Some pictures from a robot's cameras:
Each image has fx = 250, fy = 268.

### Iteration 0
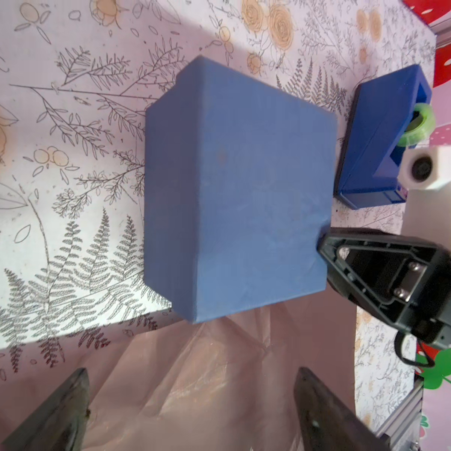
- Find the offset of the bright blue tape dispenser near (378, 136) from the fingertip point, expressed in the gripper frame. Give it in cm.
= right: 23.0, then up: 5.2, then forward: 26.2

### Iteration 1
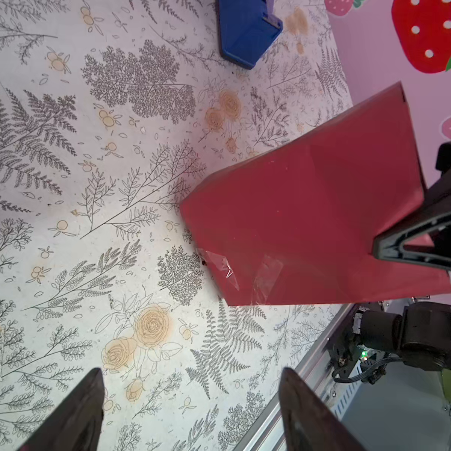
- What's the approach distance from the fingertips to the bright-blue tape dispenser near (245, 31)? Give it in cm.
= 33.0

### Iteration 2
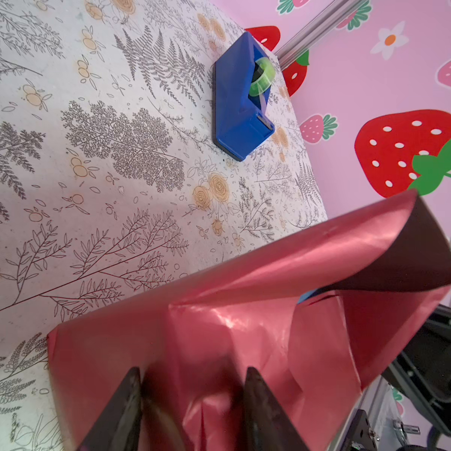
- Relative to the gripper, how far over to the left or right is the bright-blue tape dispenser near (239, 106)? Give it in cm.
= right: 6.6

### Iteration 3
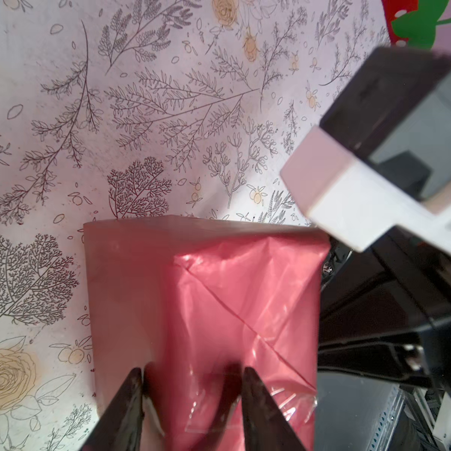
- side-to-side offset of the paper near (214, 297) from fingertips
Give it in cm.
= right: 0.8
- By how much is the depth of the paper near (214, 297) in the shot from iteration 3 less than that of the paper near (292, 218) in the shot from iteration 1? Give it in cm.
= 11.5
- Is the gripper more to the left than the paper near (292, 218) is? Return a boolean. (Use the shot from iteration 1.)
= True
